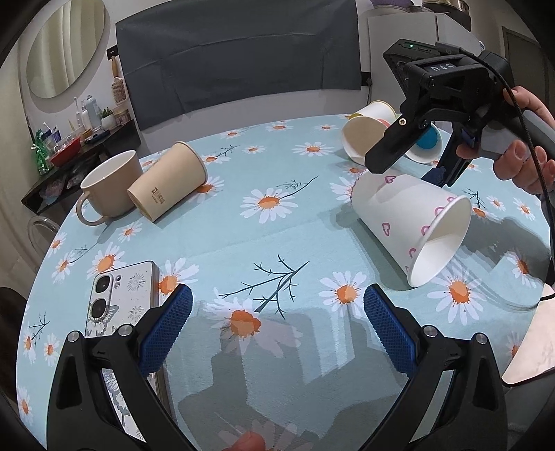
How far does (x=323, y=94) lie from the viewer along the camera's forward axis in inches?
36.45

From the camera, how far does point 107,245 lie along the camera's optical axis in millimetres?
204

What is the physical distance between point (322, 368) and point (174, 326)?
8.7 cm

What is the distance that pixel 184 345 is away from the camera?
120 mm

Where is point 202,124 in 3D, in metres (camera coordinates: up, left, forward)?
(0.473, 0.348, 0.870)

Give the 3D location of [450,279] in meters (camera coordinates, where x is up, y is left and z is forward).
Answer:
(-0.046, -0.147, 0.132)

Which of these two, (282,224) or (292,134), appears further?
(292,134)

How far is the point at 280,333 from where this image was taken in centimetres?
12.6

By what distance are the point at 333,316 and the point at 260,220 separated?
0.116m

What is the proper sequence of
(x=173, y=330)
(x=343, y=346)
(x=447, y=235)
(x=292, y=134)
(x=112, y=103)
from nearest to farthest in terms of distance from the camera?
1. (x=173, y=330)
2. (x=343, y=346)
3. (x=447, y=235)
4. (x=292, y=134)
5. (x=112, y=103)

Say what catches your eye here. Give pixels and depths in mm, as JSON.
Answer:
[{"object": "phone", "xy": [121, 298], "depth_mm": 135}, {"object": "beige cup", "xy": [170, 180], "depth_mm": 214}, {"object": "beige mug", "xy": [111, 187], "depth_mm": 208}]

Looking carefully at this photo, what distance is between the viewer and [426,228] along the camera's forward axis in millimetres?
101

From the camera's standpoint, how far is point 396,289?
0.138 meters

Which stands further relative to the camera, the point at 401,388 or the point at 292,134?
the point at 292,134

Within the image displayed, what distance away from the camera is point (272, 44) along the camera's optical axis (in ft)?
2.295

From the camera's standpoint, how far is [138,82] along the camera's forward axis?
63.7 centimetres

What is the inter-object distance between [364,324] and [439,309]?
65 mm

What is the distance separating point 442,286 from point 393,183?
0.095 meters
